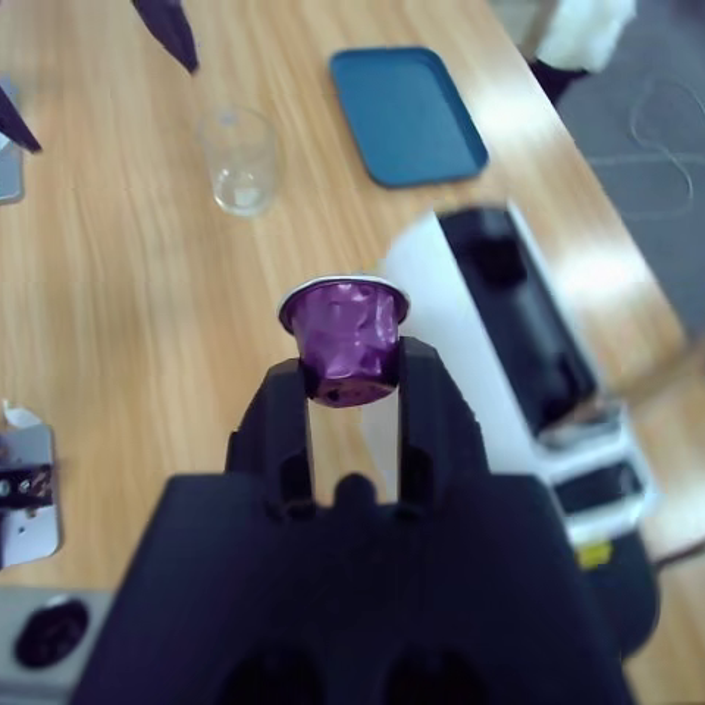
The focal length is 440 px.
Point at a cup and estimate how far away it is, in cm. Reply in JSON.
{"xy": [237, 135], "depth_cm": 53.6}
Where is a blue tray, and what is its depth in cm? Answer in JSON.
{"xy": [413, 128], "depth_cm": 57.9}
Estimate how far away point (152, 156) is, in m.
0.51
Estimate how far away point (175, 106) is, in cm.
54.0
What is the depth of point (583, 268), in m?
0.54
